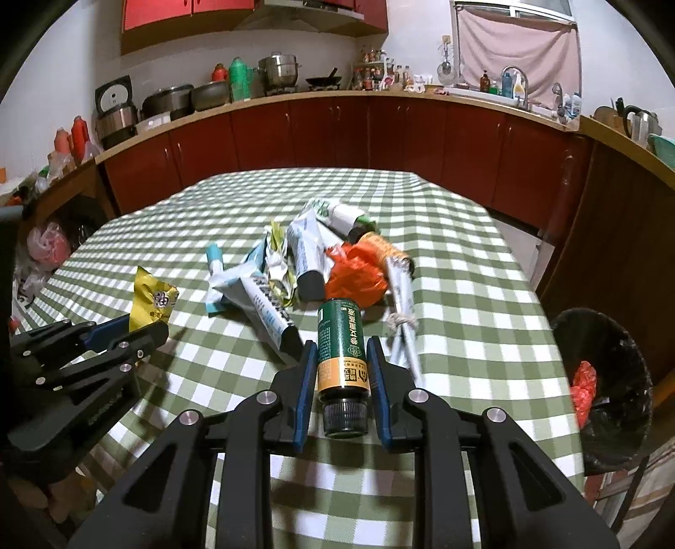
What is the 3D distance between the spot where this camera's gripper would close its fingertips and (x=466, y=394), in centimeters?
7.7

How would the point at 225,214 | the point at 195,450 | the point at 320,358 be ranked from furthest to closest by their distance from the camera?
1. the point at 225,214
2. the point at 320,358
3. the point at 195,450

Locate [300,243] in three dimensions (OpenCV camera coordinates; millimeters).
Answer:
(-33, -33, 207)

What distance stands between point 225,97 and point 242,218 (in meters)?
1.288

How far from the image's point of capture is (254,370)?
0.157m

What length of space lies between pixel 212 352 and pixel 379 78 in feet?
8.178

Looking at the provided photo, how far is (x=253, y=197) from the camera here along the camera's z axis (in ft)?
1.355

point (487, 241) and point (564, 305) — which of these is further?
point (564, 305)

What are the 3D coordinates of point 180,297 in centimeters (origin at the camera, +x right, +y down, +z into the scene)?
(-15.6, 1.3, 21.6)

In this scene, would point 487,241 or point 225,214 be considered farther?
point 225,214

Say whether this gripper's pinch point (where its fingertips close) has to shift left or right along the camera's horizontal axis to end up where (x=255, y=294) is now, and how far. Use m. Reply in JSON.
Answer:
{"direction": "left", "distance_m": 0.055}

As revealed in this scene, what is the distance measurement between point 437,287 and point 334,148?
178.2 cm

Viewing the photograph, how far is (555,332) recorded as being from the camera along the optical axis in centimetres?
22.9

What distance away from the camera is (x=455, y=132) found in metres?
1.368

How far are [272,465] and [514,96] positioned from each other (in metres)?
2.378

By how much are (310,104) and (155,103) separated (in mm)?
972

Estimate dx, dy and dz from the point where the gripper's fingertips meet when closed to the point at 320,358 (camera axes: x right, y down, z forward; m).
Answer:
(-0.011, -0.002, -0.012)

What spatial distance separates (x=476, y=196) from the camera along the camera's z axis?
5.044 feet

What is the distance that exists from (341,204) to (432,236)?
0.102m

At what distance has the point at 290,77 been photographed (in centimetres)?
136.2

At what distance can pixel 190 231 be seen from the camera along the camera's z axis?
0.323m

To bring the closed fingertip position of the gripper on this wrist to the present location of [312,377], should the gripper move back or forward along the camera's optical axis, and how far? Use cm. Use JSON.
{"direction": "back", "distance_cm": 3.2}

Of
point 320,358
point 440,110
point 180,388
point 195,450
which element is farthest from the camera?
point 440,110

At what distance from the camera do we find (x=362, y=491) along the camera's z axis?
9.8 cm

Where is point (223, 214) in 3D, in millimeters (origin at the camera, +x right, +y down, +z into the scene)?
(-178, -105, 352)

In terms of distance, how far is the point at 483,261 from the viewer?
0.221 m

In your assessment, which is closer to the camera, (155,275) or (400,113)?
(155,275)
